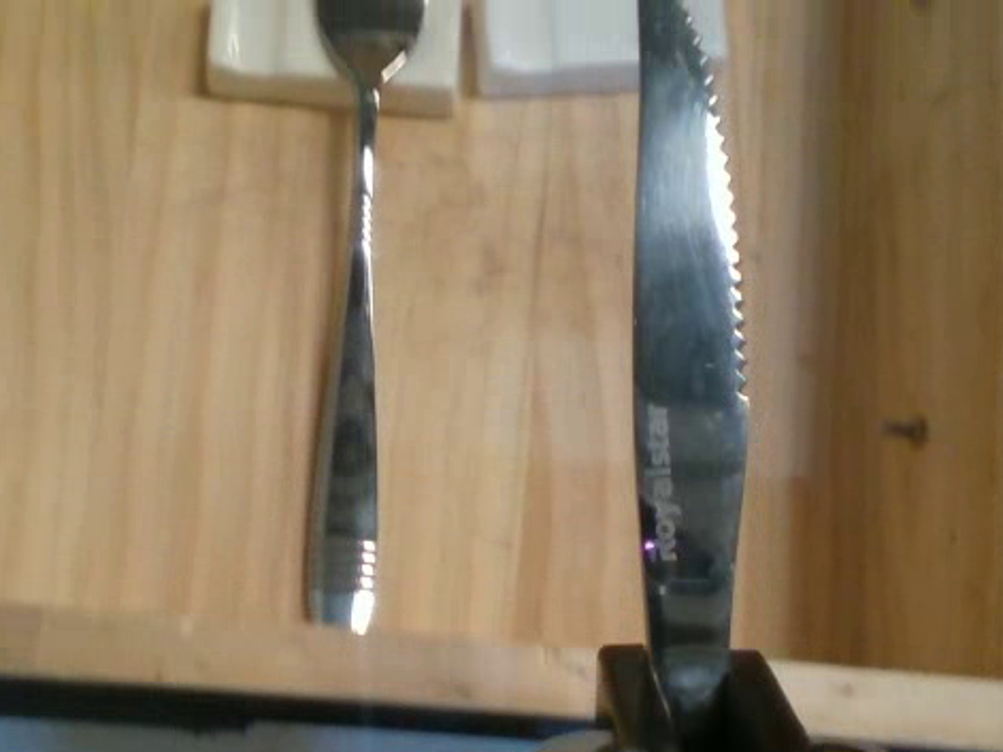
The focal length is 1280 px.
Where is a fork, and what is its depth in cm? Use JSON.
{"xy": [348, 384], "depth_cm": 37.2}
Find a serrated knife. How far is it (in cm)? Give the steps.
Location: (688, 363)
Endpoints: (636, 374), (742, 372)
Size in pixels = sqrt((742 - 636)**2 + (374 - 372)**2) = 106 px
True size ~ 1.4 cm
Distance from the camera = focal length * true size / size in pixels = 1280 * 1.4 / 106 = 16.9 cm
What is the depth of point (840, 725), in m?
0.282
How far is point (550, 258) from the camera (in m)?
0.390
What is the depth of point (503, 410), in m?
0.382
